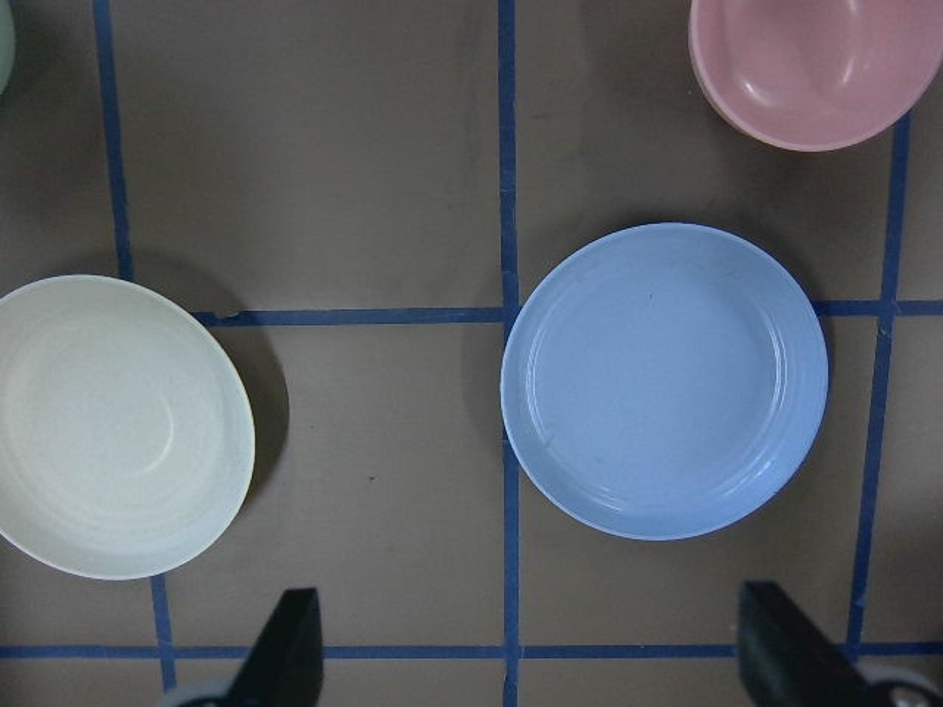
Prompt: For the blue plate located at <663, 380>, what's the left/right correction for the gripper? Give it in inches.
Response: right by 4.3

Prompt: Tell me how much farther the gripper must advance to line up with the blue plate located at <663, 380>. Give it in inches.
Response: 11.3

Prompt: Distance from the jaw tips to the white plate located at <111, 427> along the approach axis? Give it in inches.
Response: 11.6

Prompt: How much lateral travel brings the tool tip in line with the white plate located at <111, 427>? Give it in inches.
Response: left by 10.1

